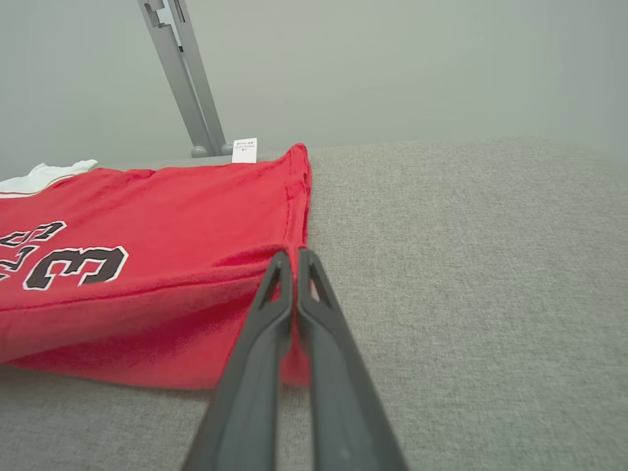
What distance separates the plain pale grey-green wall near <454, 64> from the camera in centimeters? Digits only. 56.5
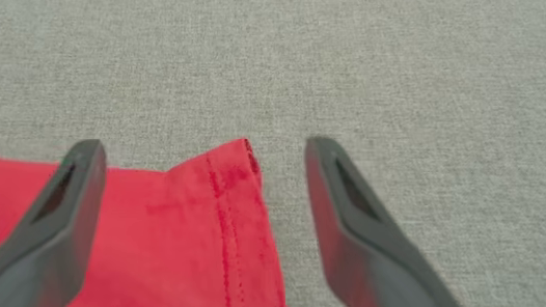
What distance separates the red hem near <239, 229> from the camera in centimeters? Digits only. 18.1
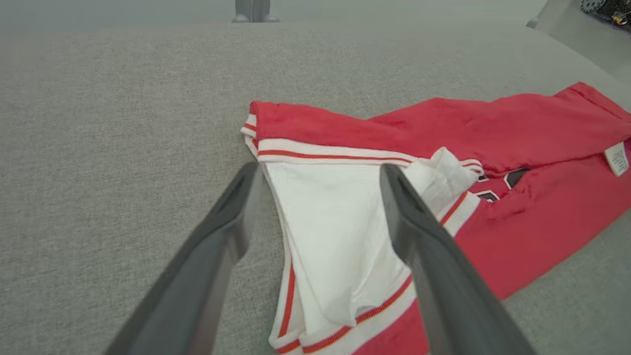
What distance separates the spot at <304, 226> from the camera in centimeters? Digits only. 18.6
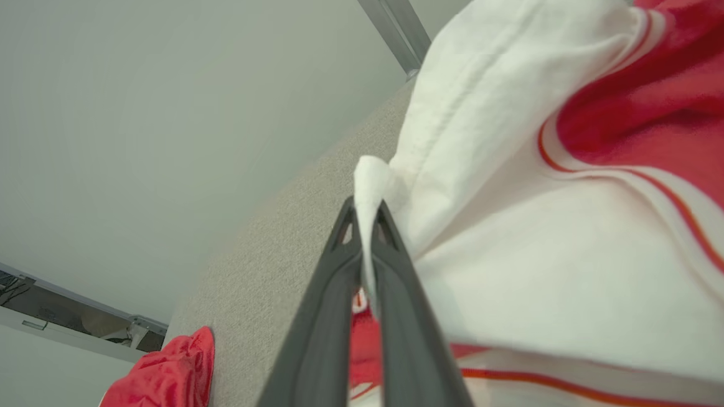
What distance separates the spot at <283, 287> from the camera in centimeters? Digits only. 26.1
